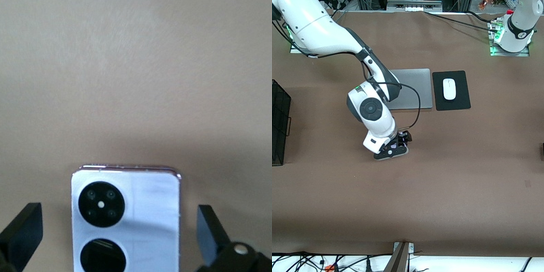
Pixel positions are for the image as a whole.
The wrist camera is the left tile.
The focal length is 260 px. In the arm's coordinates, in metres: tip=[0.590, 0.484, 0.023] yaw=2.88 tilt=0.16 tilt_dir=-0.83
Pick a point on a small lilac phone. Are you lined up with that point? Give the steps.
Small lilac phone: at (126, 223)
Going straight down, the gripper lands at: (125, 204)
Offset right in the image ~ 0.000 m
Offset up in the image ~ -0.012 m
Image right, in the arm's axes = (cos(yaw), sin(yaw)) = (cos(2.88), sin(2.88)) = (-0.966, 0.259)
Image up, in the arm's axes = (-sin(yaw), cos(yaw)) = (-0.259, -0.966)
Move = offset right * image right + offset up * image up = 0.000 * (-0.966, 0.259) + (-0.012) * (-0.259, -0.966) = (0.003, 0.012) m
New position = tip + move = (0.590, 0.484) + (0.003, 0.012) = (0.593, 0.496) m
Length of the move = sqrt(0.003**2 + 0.012**2) = 0.012 m
Lined up (within 0.02 m)? 0.012 < 0.02, so yes
